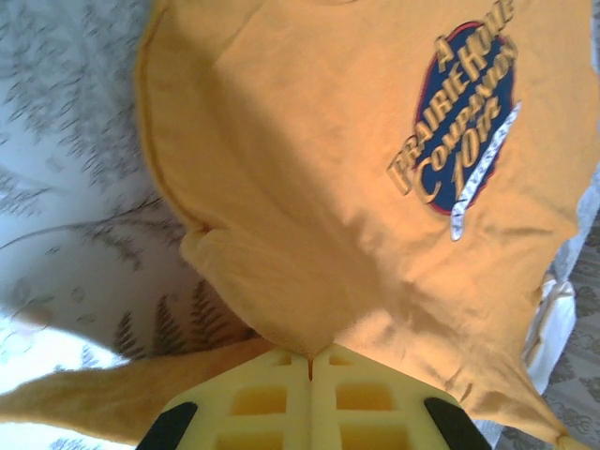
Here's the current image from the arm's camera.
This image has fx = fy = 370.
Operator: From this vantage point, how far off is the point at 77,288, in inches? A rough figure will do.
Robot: approx. 6 in
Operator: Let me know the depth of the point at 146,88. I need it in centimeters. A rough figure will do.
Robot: approx. 15 cm
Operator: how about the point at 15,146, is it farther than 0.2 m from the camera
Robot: no
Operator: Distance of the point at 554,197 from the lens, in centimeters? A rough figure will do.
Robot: approx. 51 cm
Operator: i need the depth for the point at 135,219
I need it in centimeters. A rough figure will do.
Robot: approx. 16 cm
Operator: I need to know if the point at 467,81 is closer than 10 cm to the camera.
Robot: no
